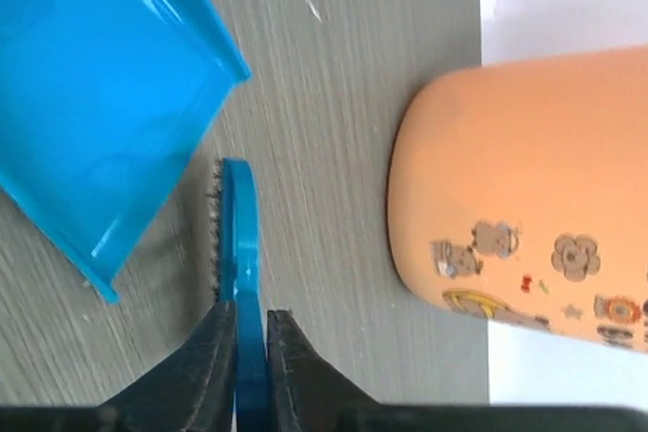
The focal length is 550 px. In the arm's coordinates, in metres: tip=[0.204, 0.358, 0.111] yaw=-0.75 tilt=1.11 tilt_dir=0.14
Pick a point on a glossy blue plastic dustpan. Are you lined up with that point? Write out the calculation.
Glossy blue plastic dustpan: at (81, 65)
Going straight down, the gripper lands at: (53, 278)
Offset right in the picture ≈ 0.011 m
Offset up in the picture ≈ 0.082 m
Picture right, in the arm's axes = (cos(yaw), sin(yaw)) = (cos(-0.75), sin(-0.75)) = (0.732, -0.682)
Picture up, in the arm's axes = (-sin(yaw), cos(yaw)) = (0.682, 0.732)
Move = offset right × picture right + offset up × picture up = 0.011 × (0.732, -0.682) + 0.082 × (0.682, 0.732) = (0.064, 0.053) m
Goal = tip + move = (0.204, 0.358) + (0.064, 0.053) = (0.268, 0.411) m
Length of the move = √(0.064² + 0.053²) = 0.083 m
Lined up (within 0.02 m)? 0.083 ≥ 0.02, so no
